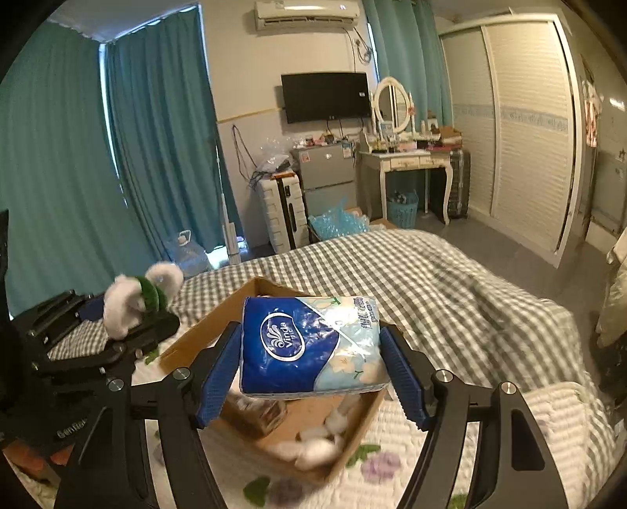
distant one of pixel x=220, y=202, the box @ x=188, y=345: pixel x=220, y=202
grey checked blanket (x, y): x=431, y=282
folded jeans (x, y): folded jeans not visible
